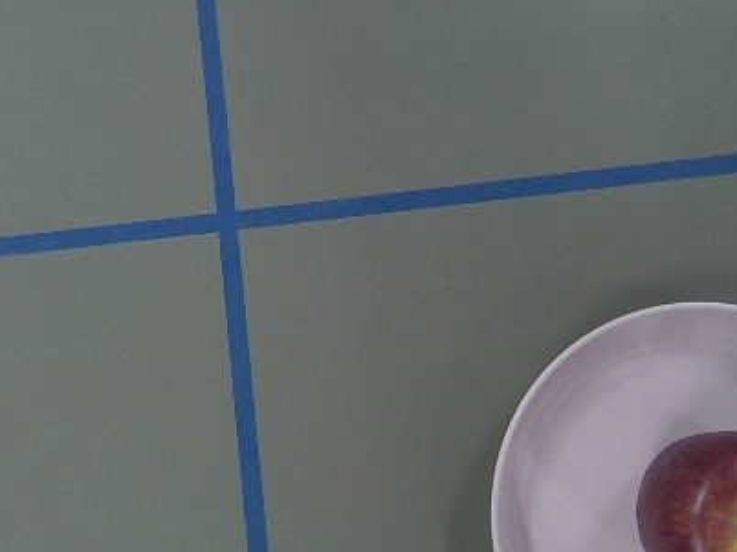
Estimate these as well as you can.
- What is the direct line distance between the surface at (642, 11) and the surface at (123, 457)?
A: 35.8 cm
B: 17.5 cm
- A: 35.8 cm
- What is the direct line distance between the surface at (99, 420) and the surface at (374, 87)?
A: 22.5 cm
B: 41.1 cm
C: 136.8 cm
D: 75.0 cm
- A: 22.5 cm
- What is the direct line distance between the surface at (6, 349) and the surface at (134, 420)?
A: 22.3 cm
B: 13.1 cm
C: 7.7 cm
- C: 7.7 cm
